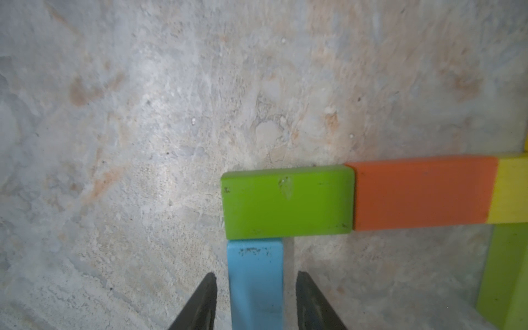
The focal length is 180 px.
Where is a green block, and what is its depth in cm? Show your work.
Position in the image: (286, 203)
Edge pixels: (222, 207), (354, 198)
Size in pixels = √((354 − 222)² + (207 − 198)²) = 132 px
True size ≈ 6.1 cm
Distance from the camera = focal length × true size / size in pixels = 180 × 6.1 / 132 = 8.3 cm
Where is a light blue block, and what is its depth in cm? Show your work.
Position in the image: (255, 256)
Edge pixels: (229, 284), (283, 284)
Size in pixels = 283 − 229 = 54 px
True size ≈ 2.8 cm
Distance from the camera = focal length × true size / size in pixels = 180 × 2.8 / 54 = 9.3 cm
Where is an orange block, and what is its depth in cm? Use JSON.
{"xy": [422, 194], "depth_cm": 8.4}
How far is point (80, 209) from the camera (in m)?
0.11
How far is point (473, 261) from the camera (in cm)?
11.3
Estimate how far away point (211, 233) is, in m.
0.11
